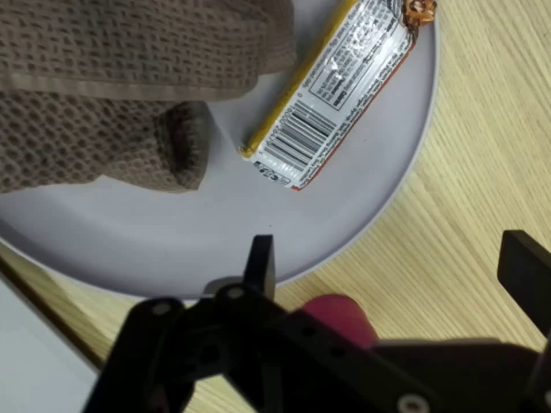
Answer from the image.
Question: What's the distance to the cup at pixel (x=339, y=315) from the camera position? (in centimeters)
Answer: 28.7 cm

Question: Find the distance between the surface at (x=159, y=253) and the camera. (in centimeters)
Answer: 27.0 cm

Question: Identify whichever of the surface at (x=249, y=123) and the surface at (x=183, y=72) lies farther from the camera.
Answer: The surface at (x=249, y=123)

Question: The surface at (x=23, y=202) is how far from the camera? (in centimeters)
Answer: 24.5 cm

